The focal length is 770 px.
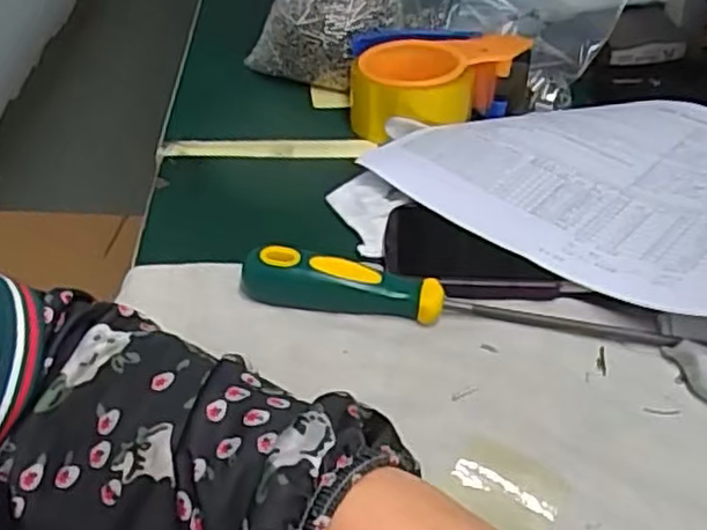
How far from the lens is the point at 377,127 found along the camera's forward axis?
0.596 meters

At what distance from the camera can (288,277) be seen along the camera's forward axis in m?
0.411

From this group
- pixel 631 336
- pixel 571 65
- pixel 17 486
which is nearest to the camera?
pixel 17 486

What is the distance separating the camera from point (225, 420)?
0.862 ft

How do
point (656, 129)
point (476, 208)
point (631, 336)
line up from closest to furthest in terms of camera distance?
point (631, 336) < point (476, 208) < point (656, 129)

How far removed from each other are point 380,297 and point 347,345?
3.2cm

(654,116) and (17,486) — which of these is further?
(654,116)

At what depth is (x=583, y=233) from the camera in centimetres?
44.5

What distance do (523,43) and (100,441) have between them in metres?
0.455

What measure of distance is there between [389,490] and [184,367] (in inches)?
3.51

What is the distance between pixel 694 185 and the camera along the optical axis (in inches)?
18.34

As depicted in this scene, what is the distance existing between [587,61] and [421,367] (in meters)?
0.383

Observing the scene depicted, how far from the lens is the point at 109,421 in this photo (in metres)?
0.269

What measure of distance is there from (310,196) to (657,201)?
0.233 meters

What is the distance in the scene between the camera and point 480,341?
1.312 feet

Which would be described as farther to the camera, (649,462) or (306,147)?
(306,147)

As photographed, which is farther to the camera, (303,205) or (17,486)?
(303,205)

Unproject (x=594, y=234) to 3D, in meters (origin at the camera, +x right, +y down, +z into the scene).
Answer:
(0.138, -0.018, 0.444)

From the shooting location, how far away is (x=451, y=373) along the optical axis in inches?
14.86

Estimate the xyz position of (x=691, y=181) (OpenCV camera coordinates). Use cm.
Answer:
(20.6, -5.1, 47.1)

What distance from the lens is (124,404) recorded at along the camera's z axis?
270 millimetres

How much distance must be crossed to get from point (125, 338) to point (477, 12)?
51.2 centimetres

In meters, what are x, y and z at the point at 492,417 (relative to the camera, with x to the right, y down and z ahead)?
(0.065, 0.071, 0.358)
